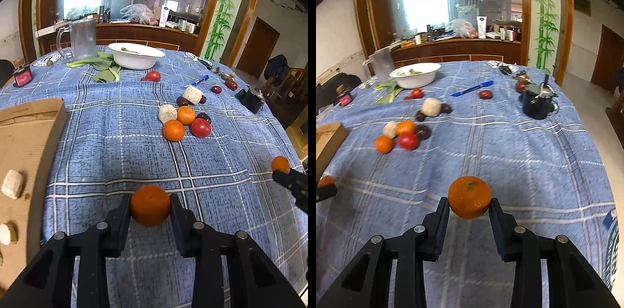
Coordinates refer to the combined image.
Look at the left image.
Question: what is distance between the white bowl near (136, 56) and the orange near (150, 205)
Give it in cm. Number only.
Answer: 32.4

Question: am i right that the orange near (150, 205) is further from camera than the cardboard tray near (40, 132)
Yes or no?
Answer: no

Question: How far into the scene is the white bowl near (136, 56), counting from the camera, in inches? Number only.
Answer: 11.1

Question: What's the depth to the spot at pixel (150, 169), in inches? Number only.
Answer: 7.1

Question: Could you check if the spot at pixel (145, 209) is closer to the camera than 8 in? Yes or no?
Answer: yes

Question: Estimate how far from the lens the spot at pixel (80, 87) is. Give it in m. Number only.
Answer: 0.244

